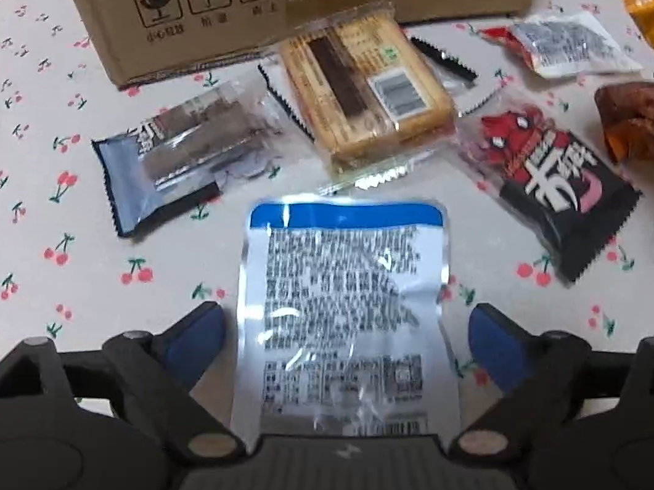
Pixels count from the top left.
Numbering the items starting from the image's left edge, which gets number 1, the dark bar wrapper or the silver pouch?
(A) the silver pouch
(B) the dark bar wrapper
(B) the dark bar wrapper
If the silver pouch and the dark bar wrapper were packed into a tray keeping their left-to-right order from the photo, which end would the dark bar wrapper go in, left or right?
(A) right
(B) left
(B) left
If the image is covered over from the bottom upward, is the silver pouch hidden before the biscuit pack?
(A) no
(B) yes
(B) yes
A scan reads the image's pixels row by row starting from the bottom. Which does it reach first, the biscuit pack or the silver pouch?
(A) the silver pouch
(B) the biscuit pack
(A) the silver pouch
